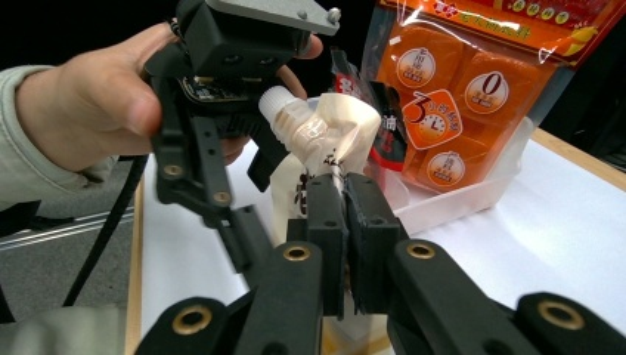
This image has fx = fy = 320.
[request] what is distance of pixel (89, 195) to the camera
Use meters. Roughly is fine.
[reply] 1.37 m, roughly.
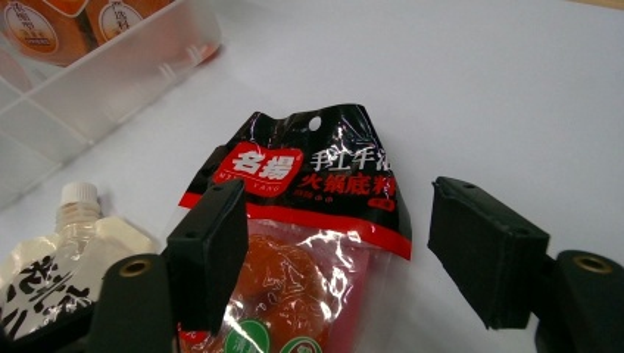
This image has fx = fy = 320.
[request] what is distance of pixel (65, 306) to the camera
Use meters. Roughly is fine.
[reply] 0.14 m, roughly.
